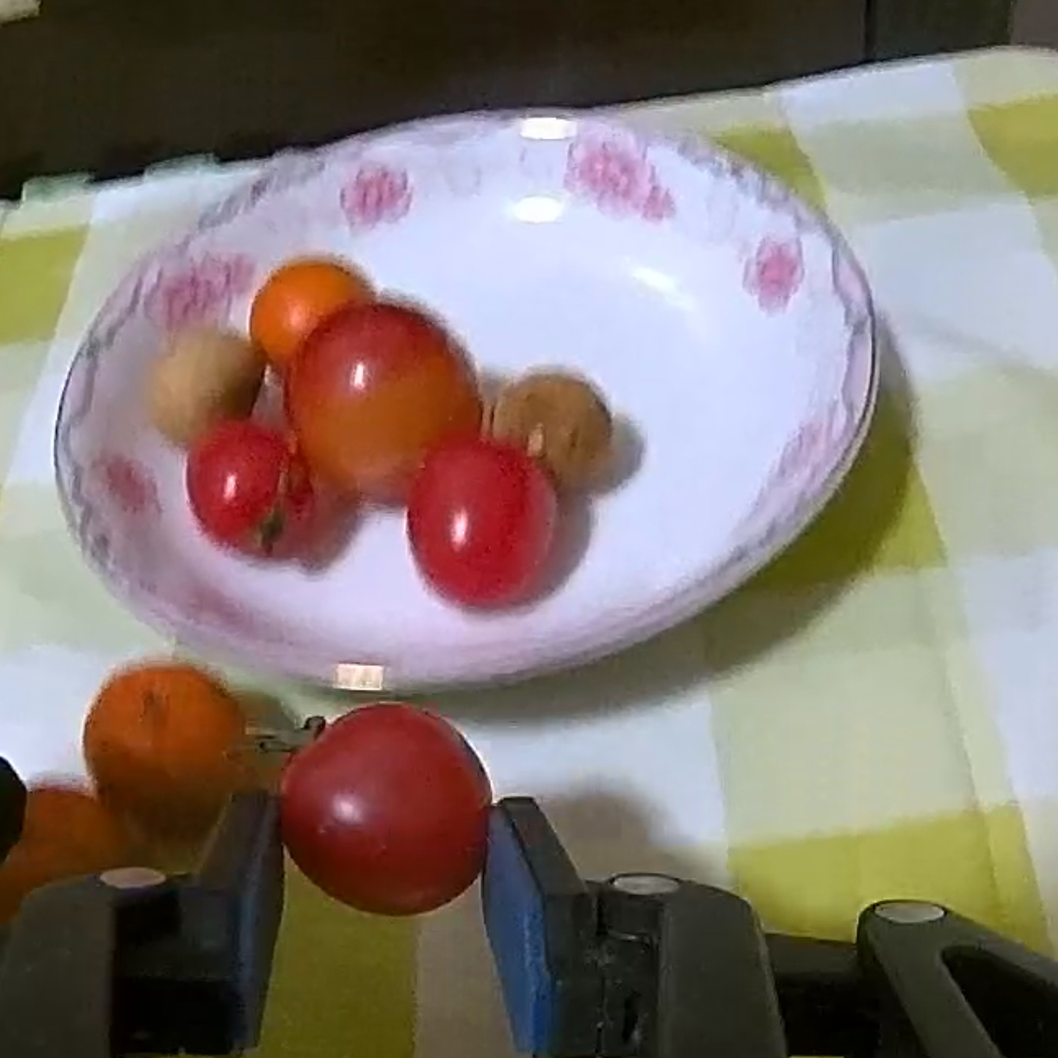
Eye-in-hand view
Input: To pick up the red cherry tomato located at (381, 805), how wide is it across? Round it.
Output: 1 inch
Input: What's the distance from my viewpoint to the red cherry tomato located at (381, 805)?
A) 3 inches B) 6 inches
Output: B)
